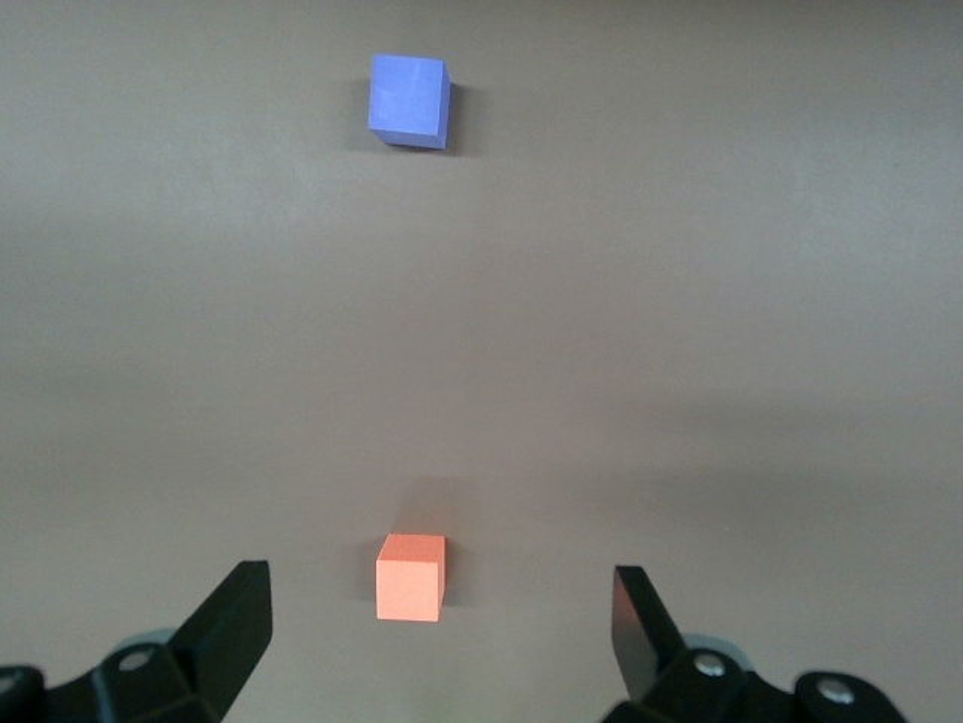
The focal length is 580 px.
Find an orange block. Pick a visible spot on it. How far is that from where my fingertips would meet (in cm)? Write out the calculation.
Where the fingertips would meet: pixel (447, 576), depth: about 16.4 cm
Orange block: pixel (410, 576), depth: about 56.0 cm
Ahead = object depth - fingertip depth = 56.0 - 16.4 = 39.6 cm
Right of the fingertips: about -6.2 cm
Down from the fingertips: about 14.5 cm
Distance = sqrt(ahead^2 + right^2 + down^2) = sqrt(39.6^2 + (-6.2)^2 + 14.5^2) = 42.6 cm
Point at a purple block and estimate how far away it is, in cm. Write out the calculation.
Pixel: (408, 101)
Opposite edges: (405, 146), (413, 56)
Apparent span = sqrt((413 - 405)^2 + (146 - 56)^2) = 90 px
Real span: about 7.3 cm
Distance = focal length * real span / apparent span = 580 * 7.3 / 90 = 47.0 cm
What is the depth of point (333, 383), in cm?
58.9
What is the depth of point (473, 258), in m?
0.562
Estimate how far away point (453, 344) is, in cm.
57.8
